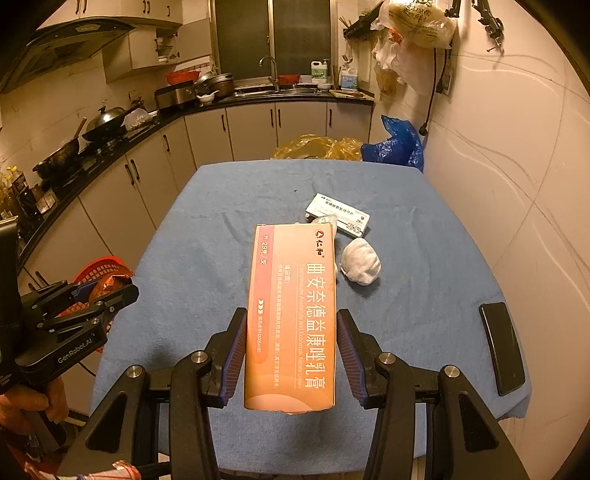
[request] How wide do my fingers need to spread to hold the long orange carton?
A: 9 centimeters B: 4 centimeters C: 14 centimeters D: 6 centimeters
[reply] B
